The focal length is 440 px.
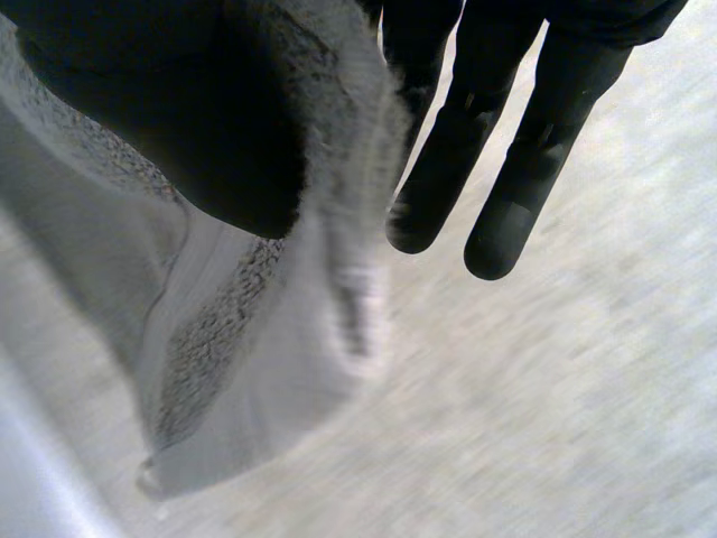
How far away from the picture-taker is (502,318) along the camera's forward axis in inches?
20.68

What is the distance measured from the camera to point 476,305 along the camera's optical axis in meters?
0.520

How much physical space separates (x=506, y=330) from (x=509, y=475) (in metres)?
0.164

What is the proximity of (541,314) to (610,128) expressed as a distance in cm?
24.0

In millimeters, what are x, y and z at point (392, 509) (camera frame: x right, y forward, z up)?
(41, 477, -265)

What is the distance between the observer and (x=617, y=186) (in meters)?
0.537

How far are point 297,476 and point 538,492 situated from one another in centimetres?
27.3

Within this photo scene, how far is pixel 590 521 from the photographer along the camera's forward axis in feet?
1.633

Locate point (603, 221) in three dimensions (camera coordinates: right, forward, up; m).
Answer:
(0.306, 0.540, 0.054)

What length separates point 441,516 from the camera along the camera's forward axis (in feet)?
1.580

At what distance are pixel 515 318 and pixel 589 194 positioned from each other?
0.177m

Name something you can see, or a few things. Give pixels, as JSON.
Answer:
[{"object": "towel", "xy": [223, 370]}]

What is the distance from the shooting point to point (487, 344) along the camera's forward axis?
0.518 metres

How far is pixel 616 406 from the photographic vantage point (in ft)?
1.718

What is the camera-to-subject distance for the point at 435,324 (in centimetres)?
51.1
